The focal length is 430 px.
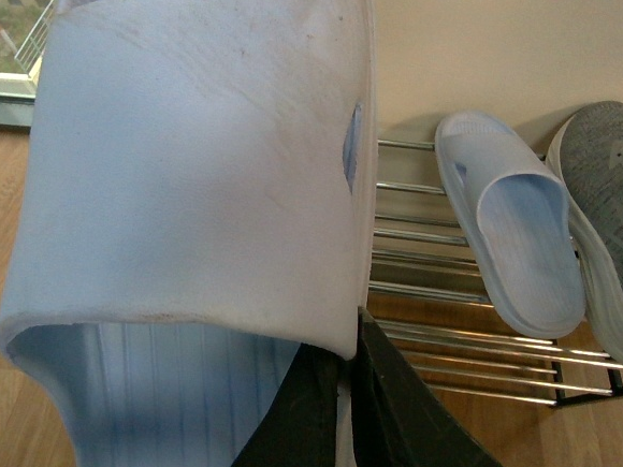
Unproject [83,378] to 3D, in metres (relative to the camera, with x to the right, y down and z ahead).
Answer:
(-0.062, 0.040, 0.114)

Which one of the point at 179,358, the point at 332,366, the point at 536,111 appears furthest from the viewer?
the point at 536,111

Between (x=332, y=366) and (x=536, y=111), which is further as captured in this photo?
(x=536, y=111)

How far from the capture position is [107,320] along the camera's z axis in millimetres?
64

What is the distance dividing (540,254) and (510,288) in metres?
0.05

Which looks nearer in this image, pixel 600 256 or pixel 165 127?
pixel 165 127

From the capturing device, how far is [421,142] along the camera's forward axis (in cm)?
49.9

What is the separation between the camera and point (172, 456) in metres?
0.12

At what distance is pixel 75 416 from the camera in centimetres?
11.2

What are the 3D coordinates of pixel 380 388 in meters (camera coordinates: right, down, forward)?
(0.011, 0.025, 0.071)

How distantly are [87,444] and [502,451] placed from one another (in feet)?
2.40

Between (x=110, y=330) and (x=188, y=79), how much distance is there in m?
0.08

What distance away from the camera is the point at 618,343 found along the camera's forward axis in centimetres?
34.6

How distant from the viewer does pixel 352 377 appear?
77 mm

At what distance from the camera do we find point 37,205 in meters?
0.07

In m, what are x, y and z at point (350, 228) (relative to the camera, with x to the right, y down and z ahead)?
(0.008, -0.001, 0.084)

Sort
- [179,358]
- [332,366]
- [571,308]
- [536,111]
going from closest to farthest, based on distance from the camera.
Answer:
[332,366], [179,358], [571,308], [536,111]

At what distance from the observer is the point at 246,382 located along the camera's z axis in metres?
0.12

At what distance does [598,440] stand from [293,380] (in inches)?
32.78

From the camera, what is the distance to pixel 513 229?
39.1cm

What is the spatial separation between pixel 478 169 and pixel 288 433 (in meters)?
0.37

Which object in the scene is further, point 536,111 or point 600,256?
point 536,111
